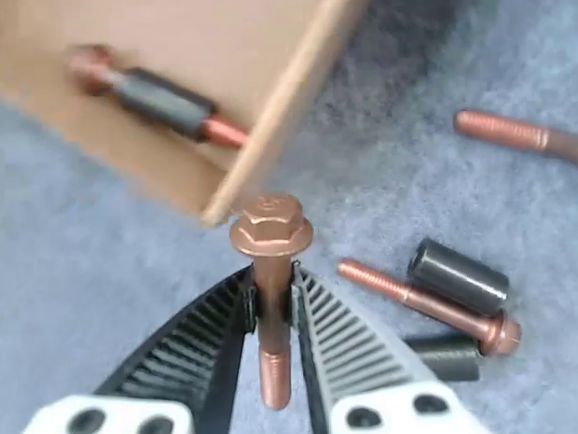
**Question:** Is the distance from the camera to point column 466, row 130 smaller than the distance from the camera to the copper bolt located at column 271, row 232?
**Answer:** nope

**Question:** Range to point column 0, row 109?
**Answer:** 20 cm

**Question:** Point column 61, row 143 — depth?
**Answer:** 20 cm

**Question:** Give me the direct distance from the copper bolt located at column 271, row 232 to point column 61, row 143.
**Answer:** 14 cm

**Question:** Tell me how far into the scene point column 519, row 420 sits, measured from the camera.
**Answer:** 19 cm

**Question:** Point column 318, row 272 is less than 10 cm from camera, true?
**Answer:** nope

